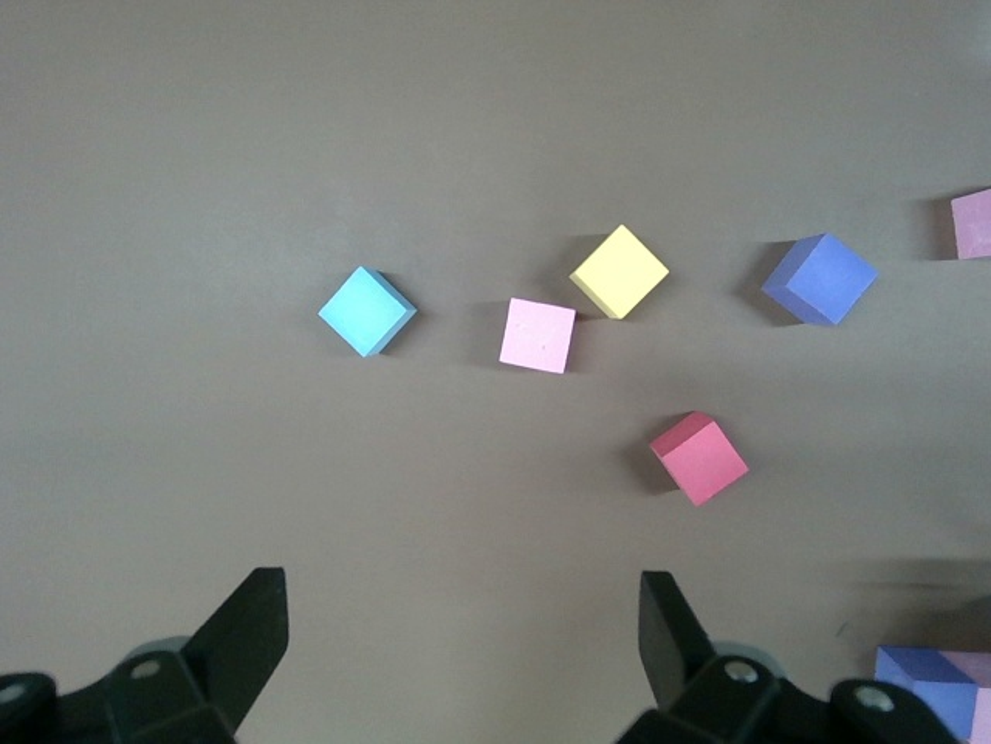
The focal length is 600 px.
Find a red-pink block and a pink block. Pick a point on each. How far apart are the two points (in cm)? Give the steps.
Red-pink block: pixel (697, 453), depth ≈ 56.0 cm
Pink block: pixel (538, 329), depth ≈ 55.0 cm
Gap across the image ≈ 18.9 cm
Depth gap = 56.0 − 55.0 = 1.0 cm
Total distance = √(gap across the image² + depth gap²) = √(18.9² + 1.0²) = 18.9 cm
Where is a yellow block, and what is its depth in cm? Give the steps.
Position in the image: (621, 270)
Edges: (593, 300), (645, 248)
Apparent span = √((645 − 593)² + (300 − 248)²) = 74 px
Actual span ≈ 6.6 cm
Distance from the camera = focal length × actual span ÷ apparent span = 600 × 6.6 ÷ 74 = 53.5 cm
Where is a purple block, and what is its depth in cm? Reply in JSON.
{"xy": [920, 670], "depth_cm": 59.4}
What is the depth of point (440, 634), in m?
0.653
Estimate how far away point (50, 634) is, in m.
0.666
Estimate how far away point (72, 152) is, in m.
0.605
